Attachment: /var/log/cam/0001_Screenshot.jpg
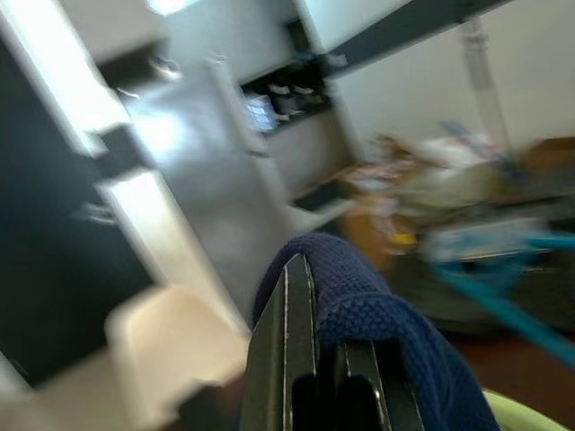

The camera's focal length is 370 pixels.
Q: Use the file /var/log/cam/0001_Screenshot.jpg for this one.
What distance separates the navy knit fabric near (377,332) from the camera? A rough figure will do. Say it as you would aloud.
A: seventy-one millimetres
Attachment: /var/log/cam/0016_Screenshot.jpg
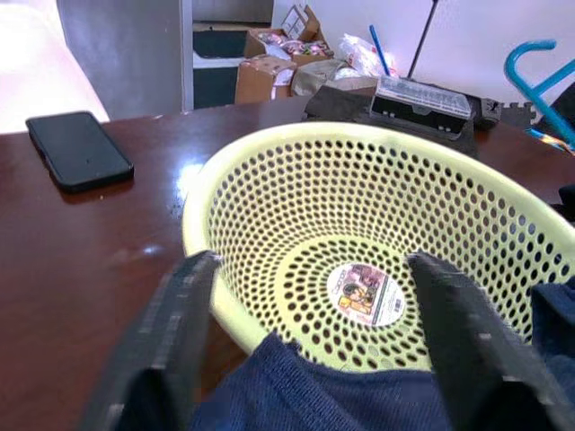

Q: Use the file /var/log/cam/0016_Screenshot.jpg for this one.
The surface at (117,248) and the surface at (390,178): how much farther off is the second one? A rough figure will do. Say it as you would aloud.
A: fifty-three millimetres
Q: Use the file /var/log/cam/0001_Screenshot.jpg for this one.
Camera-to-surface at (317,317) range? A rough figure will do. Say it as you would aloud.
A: seventy-eight millimetres
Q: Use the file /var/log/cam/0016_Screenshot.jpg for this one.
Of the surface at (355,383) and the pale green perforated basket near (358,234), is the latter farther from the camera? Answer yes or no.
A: yes
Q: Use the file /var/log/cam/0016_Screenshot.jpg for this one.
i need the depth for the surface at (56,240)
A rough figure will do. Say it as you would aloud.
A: three hundred twenty-four millimetres
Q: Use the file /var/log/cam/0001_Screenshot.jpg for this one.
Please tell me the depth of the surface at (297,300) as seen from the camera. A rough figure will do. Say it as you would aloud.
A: eighty-one millimetres
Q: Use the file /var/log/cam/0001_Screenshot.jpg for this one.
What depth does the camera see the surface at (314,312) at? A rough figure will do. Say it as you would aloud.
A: eighty millimetres
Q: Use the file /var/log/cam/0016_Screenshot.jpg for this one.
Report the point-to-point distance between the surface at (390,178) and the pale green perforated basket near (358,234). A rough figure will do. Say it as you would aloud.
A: sixty-six millimetres
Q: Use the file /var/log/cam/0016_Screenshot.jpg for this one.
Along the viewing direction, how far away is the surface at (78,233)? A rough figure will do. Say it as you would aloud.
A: three hundred thirty-four millimetres
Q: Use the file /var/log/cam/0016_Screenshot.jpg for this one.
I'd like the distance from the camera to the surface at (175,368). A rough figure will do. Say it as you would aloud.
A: seventy millimetres
